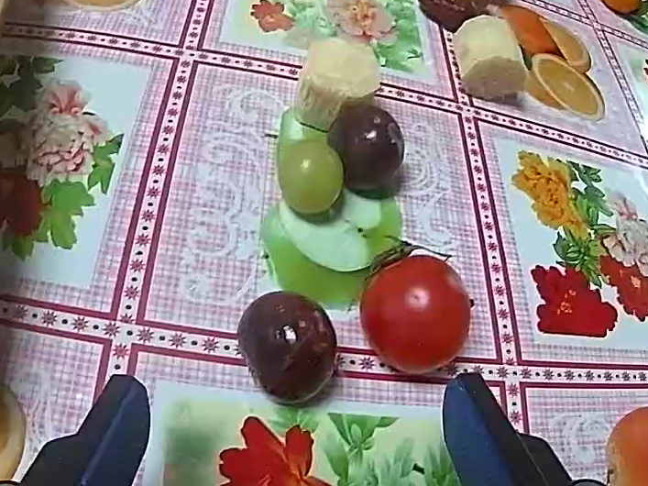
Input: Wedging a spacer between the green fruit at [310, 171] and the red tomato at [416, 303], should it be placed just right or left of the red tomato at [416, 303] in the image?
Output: left
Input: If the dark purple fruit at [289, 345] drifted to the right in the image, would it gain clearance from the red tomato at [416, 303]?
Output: no
